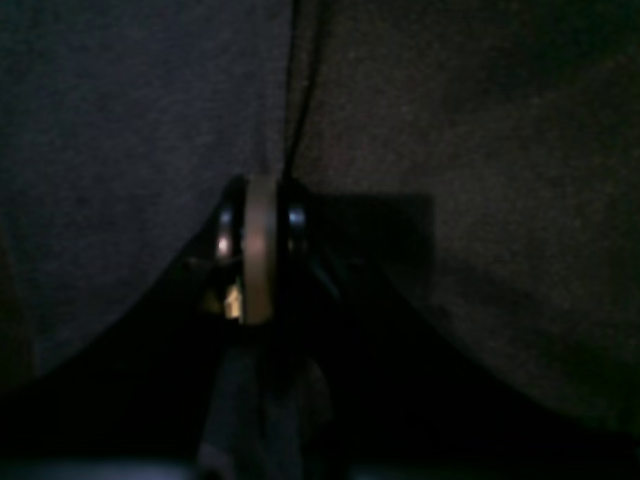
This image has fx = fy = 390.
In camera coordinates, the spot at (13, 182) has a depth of 4.7in.
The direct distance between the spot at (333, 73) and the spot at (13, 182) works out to 4.4in.
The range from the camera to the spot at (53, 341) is 5.1in.
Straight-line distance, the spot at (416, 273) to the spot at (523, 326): 1.3in.
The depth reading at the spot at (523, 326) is 4.6in.
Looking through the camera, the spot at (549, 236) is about 4.4in away.
